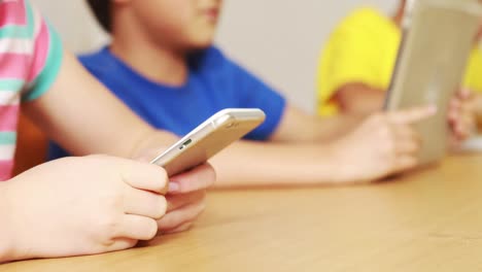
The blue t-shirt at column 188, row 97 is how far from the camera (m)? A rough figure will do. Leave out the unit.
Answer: 1.6
